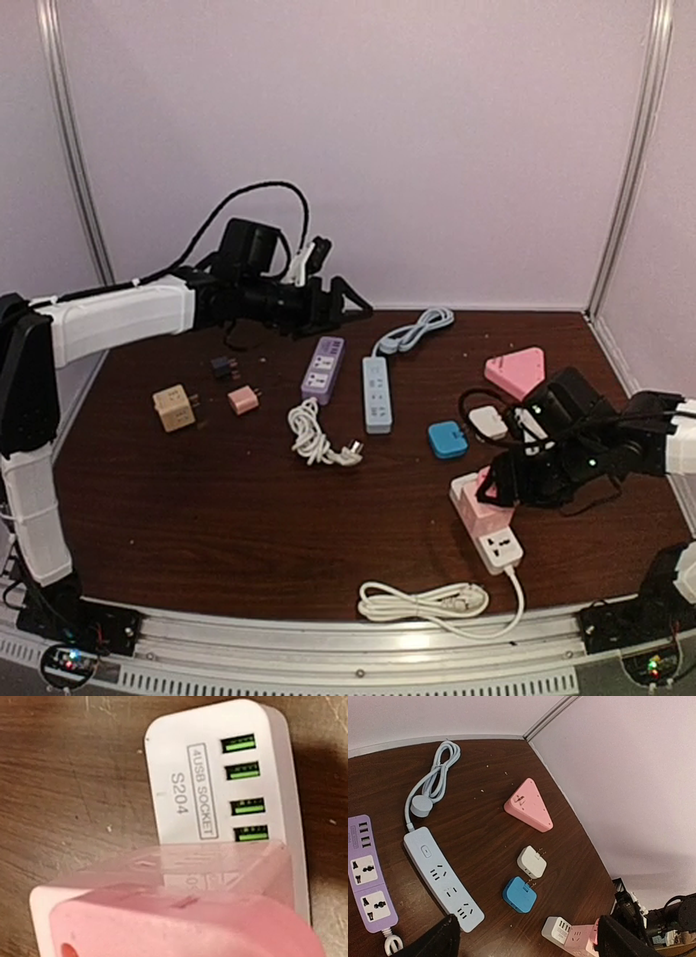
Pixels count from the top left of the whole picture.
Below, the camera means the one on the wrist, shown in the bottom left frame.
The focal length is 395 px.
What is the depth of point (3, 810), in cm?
22.2
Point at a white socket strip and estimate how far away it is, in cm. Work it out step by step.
Location: (223, 781)
Endpoints: (157, 828), (299, 806)
Apparent size = √((299 - 157)² + (828 - 806)²) = 144 px
True size ≈ 5.4 cm
Depth = focal length · true size / apparent size = 395 · 5.4 / 144 = 14.8 cm
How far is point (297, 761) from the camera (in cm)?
15.5
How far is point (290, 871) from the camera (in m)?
0.117
